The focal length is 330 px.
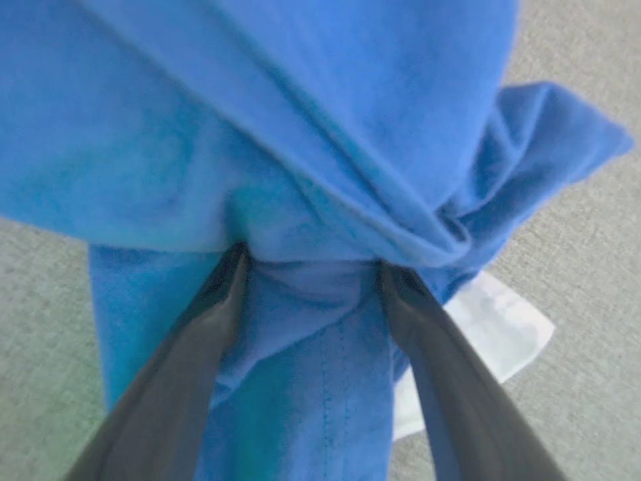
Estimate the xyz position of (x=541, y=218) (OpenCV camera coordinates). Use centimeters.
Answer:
(7.5, -0.8, 11.3)

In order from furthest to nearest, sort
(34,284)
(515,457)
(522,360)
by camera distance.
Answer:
(522,360)
(34,284)
(515,457)

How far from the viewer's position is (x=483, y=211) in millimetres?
106

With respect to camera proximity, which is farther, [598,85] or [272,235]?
[598,85]

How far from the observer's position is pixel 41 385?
8.6 cm

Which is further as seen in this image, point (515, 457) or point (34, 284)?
point (34, 284)

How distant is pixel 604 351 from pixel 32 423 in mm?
187

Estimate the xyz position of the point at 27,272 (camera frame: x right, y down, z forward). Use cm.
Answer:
(-8.3, 0.9, 8.6)

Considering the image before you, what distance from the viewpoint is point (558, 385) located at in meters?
0.115

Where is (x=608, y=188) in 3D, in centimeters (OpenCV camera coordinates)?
(10.5, -1.9, 12.0)

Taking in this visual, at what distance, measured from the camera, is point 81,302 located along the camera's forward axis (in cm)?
8.8

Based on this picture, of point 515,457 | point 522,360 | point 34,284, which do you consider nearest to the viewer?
point 515,457

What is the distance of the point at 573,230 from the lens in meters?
0.116

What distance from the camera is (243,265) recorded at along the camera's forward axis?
0.094 meters

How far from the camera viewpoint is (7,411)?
8.5cm

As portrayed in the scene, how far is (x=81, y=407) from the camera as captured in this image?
0.088m

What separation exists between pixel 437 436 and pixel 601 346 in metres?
0.094

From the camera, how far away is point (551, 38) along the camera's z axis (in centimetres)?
11.6

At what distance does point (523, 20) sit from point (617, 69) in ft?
0.146

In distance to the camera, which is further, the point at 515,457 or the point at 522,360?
the point at 522,360

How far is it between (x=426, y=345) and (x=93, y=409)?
9.5 cm
